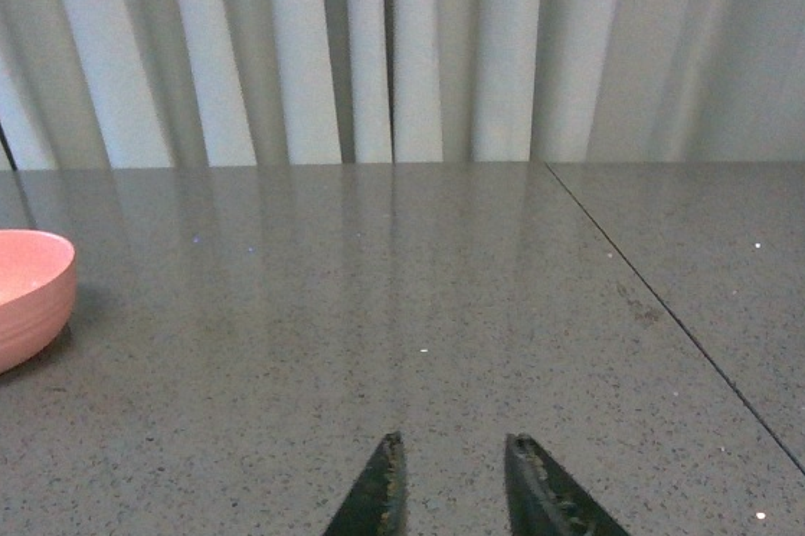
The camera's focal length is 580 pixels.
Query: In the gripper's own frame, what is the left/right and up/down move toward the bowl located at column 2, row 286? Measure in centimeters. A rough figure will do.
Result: It's 27 cm left and 10 cm down in the gripper's frame.
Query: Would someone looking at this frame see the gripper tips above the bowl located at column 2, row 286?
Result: No.
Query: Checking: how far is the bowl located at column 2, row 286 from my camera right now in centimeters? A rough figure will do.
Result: 39 cm, roughly.
